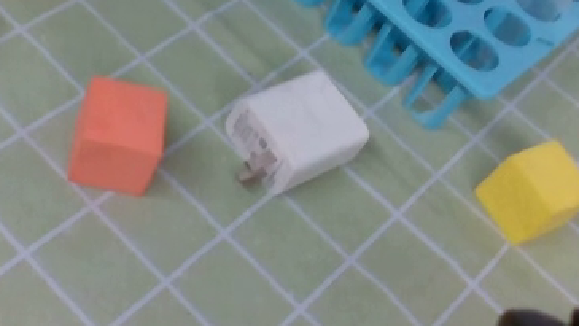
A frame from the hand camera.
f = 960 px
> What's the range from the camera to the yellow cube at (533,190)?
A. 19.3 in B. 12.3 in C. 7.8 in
A
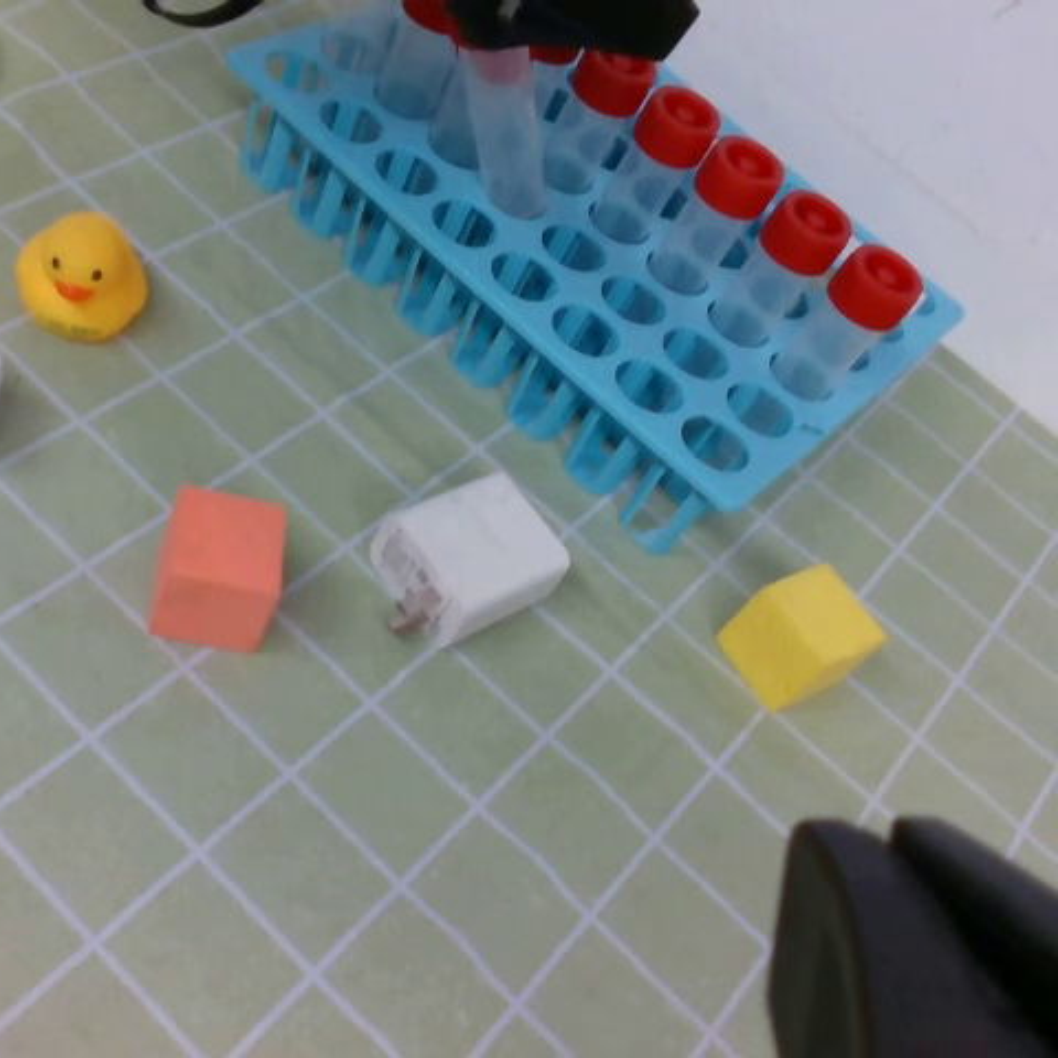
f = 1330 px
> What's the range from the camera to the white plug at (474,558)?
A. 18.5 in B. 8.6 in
A
